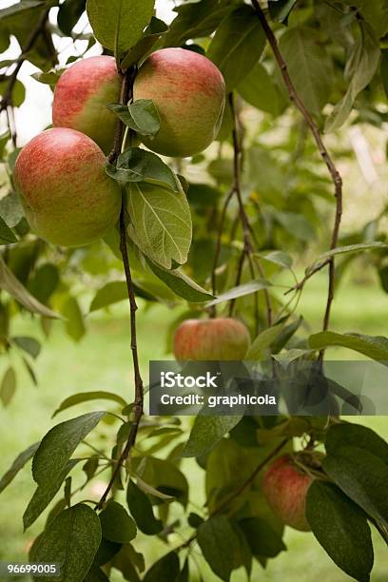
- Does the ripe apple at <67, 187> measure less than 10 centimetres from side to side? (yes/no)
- Yes
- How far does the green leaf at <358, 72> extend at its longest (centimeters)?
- 8.6 centimetres
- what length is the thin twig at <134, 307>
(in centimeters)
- 30.0 centimetres
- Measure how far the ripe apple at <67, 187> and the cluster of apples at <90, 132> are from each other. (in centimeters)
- 6.0 centimetres
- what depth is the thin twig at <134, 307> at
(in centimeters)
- 73.5 centimetres
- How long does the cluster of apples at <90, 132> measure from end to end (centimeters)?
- 16.1 centimetres
